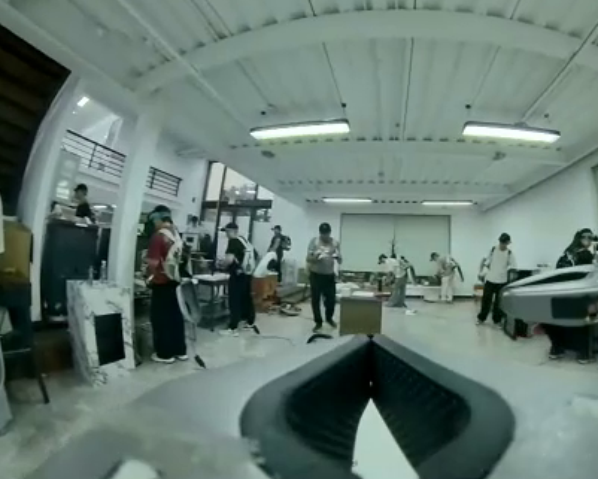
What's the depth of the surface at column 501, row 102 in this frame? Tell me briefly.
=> Looks like 1.43 metres.
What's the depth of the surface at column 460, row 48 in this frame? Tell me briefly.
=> Looks like 1.10 metres.
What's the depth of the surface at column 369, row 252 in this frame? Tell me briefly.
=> Looks like 5.29 metres.
